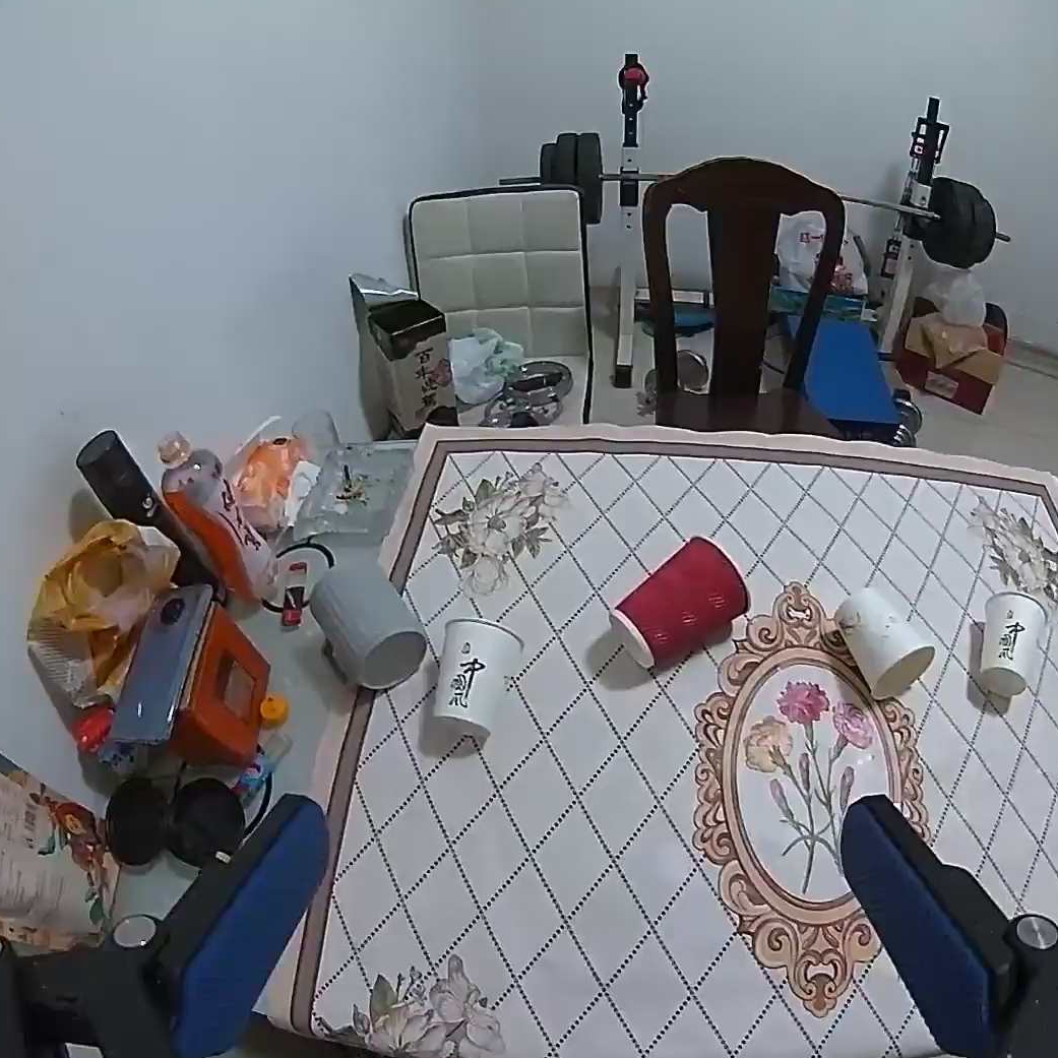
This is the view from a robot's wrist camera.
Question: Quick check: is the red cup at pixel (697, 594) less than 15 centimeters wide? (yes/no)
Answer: Yes

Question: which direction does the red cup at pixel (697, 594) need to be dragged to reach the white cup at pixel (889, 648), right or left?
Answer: right

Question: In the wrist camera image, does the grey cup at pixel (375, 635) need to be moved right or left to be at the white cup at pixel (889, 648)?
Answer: right

